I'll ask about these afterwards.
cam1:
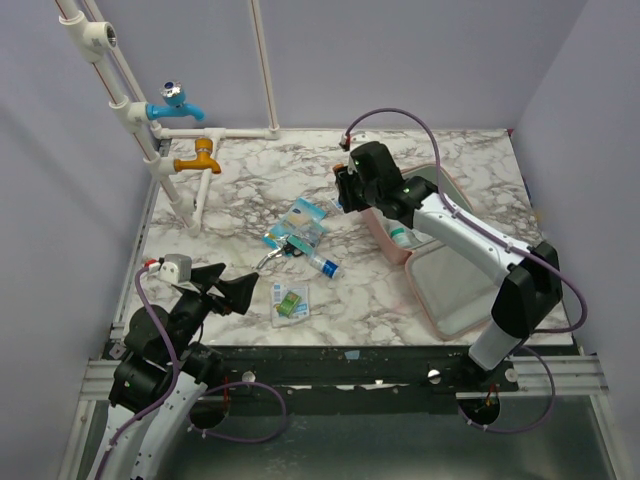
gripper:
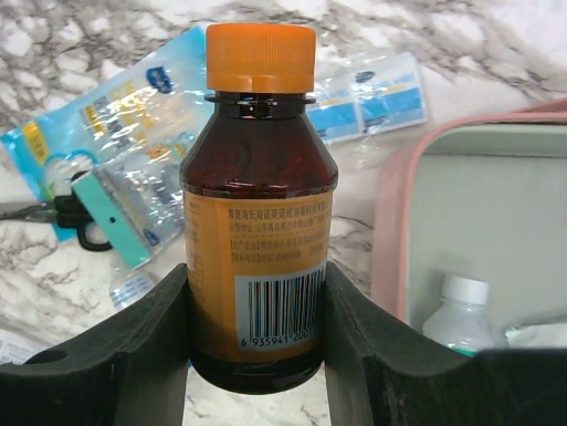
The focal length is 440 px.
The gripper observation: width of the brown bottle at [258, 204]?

Probably around 0.039 m.

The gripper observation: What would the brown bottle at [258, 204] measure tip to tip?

around 0.095 m

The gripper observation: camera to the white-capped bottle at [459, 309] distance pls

It's roughly 0.289 m from the lens.

